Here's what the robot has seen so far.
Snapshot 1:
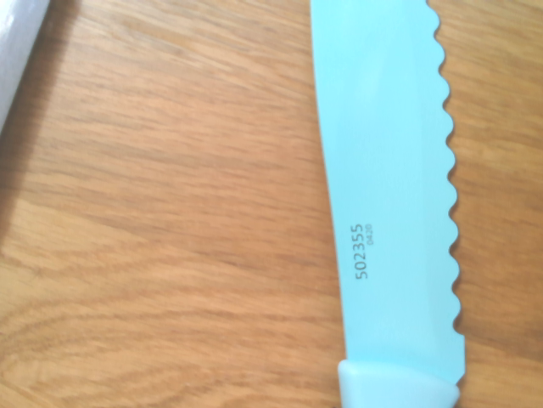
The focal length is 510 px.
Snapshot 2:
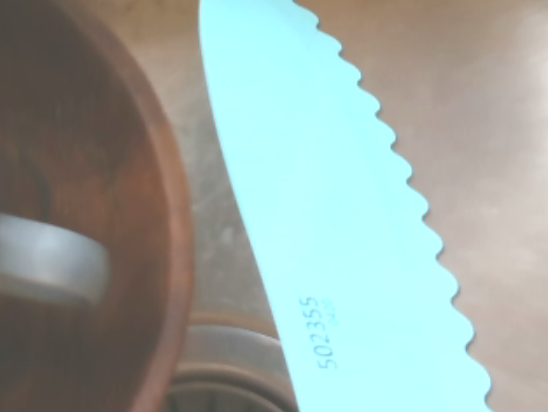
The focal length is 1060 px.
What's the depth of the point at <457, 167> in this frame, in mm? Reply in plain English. The z-distance from the camera to the point at <457, 167> is 323 mm.
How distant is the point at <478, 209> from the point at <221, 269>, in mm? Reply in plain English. The distance from the point at <221, 269> to the point at <478, 209> is 78 mm.
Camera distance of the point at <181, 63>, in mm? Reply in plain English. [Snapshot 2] From where the picture was taken, the point at <181, 63> is about 319 mm away.
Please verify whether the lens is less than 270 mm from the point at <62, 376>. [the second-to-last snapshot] Yes.
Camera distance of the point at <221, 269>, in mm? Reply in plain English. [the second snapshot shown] The depth of the point at <221, 269> is 310 mm.
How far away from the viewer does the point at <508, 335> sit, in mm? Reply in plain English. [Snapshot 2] The distance from the camera to the point at <508, 335> is 314 mm.
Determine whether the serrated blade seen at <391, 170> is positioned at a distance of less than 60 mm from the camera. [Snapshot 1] No.
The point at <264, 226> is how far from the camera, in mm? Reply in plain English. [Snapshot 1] In camera coordinates, the point at <264, 226> has a depth of 145 mm.
